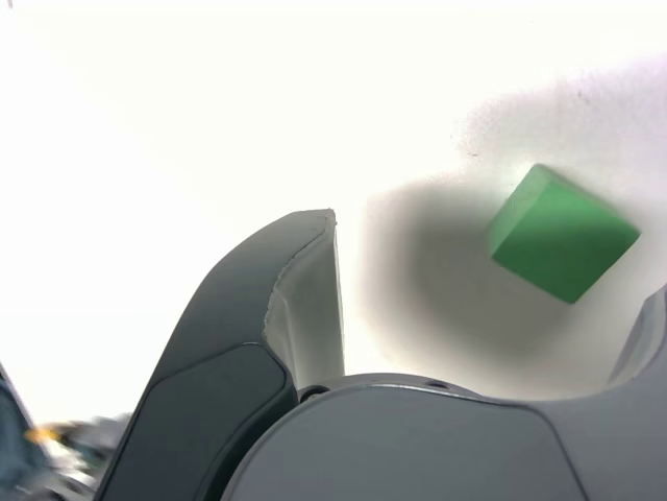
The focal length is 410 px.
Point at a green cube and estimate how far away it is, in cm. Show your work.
Pixel: (562, 235)
Edge pixels: (507, 200), (604, 271)
Size in pixels = sqrt((604 - 507)**2 + (271 - 200)**2) = 120 px
True size ~ 5.1 cm
Depth = focal length * true size / size in pixels = 410 * 5.1 / 120 = 17.4 cm
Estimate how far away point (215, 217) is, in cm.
25.7
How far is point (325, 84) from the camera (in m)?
0.20
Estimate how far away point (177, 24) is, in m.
0.22
